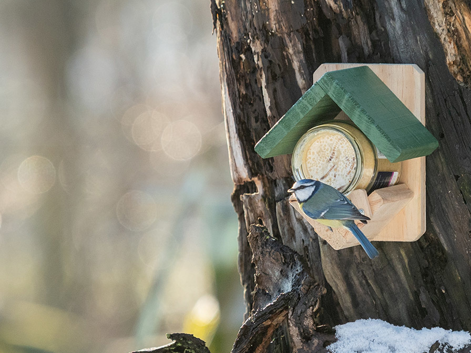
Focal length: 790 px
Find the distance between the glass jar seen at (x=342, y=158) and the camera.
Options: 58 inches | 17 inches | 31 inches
31 inches
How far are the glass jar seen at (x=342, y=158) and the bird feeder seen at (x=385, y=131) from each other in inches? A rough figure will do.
2 inches
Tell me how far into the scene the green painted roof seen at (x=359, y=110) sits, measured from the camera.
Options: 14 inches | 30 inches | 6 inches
30 inches
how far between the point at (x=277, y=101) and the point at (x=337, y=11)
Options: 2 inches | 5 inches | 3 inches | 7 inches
5 inches
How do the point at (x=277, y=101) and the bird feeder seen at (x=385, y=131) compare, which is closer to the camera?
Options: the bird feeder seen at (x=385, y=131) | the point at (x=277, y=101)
the bird feeder seen at (x=385, y=131)
